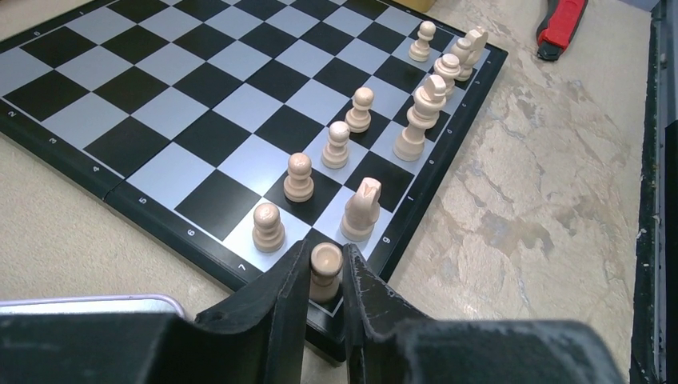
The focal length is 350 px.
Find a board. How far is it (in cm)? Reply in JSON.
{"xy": [168, 95], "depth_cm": 21.4}
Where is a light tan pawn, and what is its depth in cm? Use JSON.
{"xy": [297, 184], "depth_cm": 17.7}
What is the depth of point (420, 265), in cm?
19.5
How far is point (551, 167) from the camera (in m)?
0.250
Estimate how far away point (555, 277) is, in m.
0.202
